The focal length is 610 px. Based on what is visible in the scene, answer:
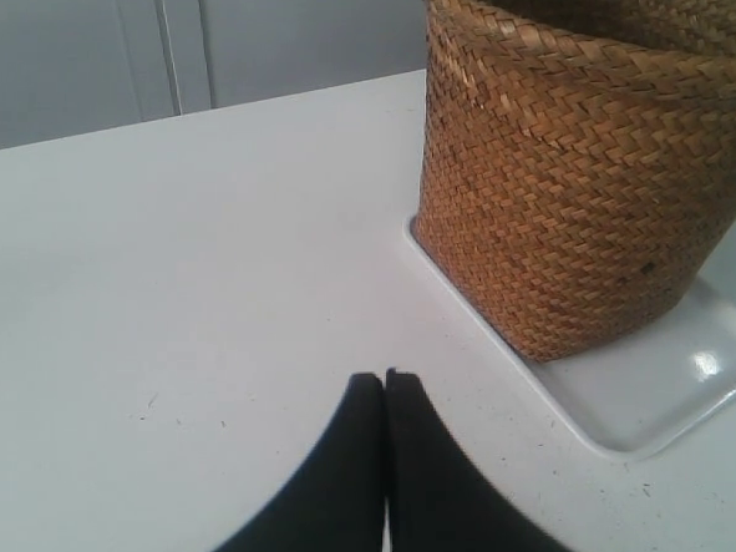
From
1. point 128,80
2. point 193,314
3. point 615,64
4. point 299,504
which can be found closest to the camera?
point 299,504

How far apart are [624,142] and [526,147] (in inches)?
1.97

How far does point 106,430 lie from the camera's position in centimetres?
38.6

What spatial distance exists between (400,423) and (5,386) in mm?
391

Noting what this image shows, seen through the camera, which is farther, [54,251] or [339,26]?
[339,26]

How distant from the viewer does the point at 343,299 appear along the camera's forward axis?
476mm

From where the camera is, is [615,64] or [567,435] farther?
[567,435]

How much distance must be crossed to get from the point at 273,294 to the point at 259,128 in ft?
0.79

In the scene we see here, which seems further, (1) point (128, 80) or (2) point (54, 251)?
(1) point (128, 80)

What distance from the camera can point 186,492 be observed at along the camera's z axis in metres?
0.36

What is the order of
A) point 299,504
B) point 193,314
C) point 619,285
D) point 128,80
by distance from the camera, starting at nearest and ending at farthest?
1. point 299,504
2. point 619,285
3. point 193,314
4. point 128,80

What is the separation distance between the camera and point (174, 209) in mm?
538

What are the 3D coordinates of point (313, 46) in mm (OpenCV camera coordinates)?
(-93, -391, 1037)

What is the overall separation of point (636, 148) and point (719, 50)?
19.5 centimetres

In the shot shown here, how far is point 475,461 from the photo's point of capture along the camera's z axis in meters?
0.39

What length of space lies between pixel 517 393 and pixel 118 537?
258mm

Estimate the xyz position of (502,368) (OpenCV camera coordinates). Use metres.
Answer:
(0.096, 0.065, 0.438)

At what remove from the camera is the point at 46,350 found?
0.42 m

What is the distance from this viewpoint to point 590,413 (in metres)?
0.42

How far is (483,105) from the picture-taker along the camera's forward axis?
32.9 centimetres

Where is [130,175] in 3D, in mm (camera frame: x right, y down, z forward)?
(-220, -94, 570)

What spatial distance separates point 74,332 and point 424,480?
1.366 ft

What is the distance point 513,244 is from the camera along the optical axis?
37.3cm
